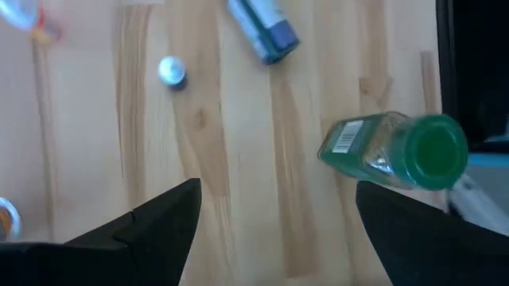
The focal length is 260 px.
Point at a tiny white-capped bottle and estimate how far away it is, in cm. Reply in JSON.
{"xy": [172, 71], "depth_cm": 18.5}
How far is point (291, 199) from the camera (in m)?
0.24
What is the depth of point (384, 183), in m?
0.17
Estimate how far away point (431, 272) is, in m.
0.07
